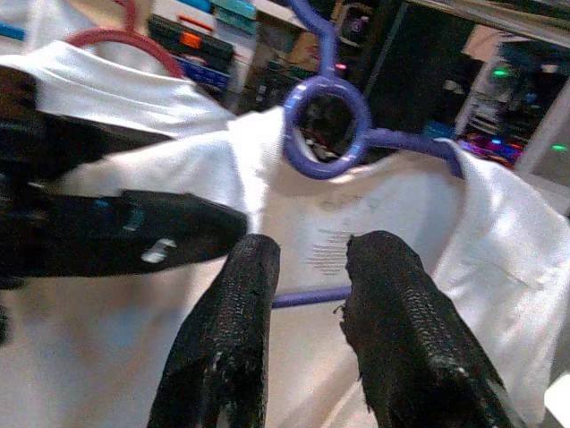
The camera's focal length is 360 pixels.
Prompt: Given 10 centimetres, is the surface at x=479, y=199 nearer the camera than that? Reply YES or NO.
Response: NO.

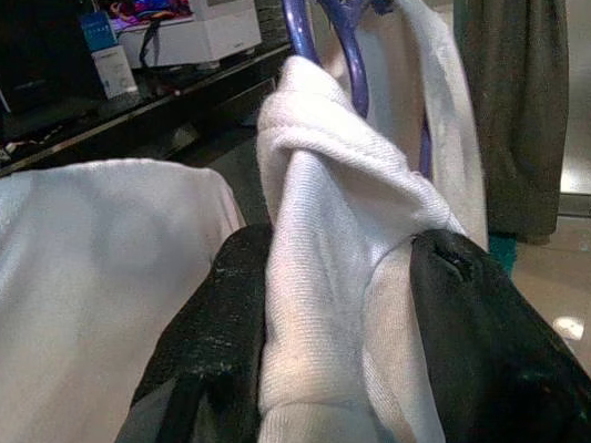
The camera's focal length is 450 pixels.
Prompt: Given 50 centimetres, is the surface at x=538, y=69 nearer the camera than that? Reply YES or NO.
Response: NO.

